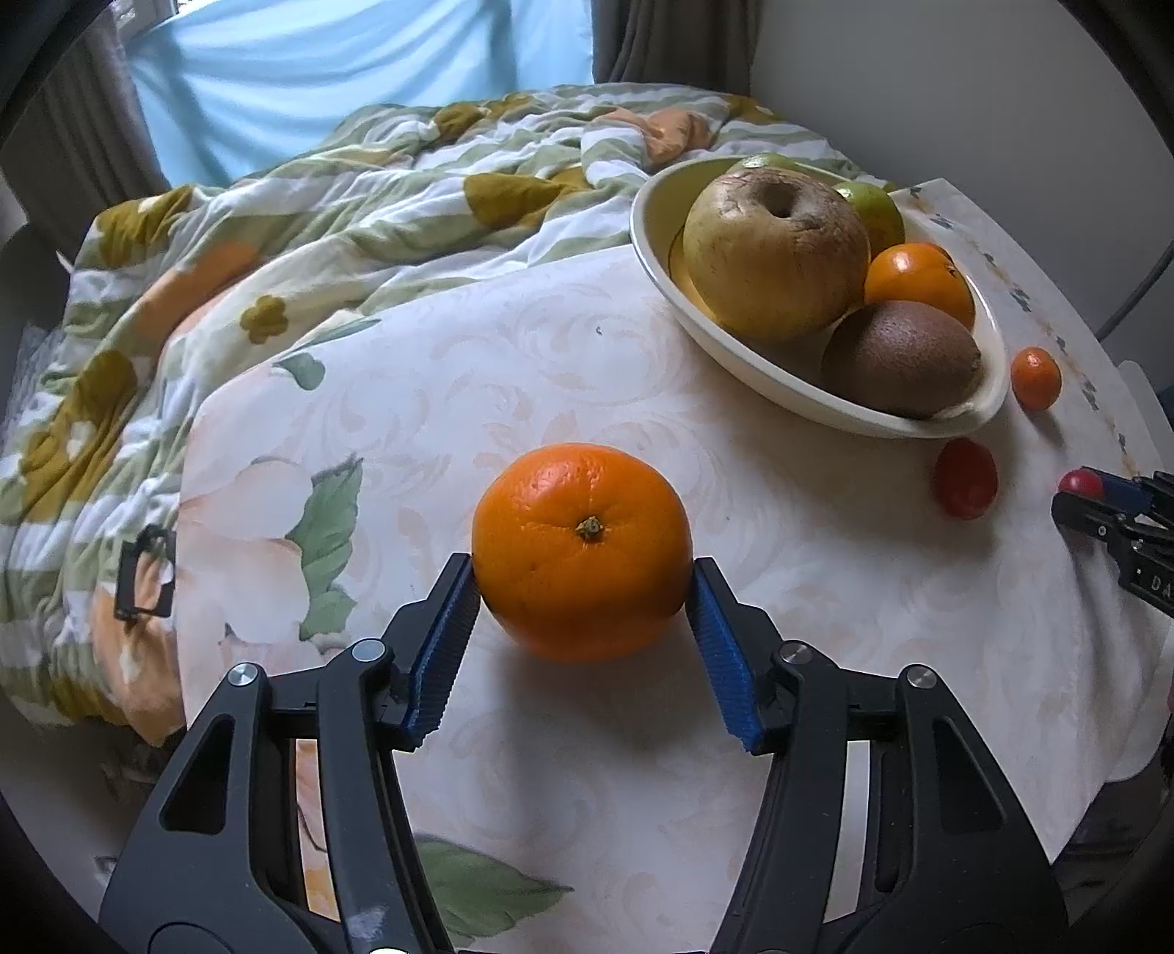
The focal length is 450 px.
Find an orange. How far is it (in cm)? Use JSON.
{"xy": [580, 534], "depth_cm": 9.7}
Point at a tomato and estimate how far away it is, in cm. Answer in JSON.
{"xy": [963, 472], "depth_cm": 12.7}
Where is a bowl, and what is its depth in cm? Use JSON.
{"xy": [784, 376], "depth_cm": 13.1}
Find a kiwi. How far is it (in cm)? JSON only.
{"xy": [907, 359], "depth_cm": 11.6}
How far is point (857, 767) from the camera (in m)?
0.099
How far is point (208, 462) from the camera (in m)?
0.159
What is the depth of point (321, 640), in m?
0.125
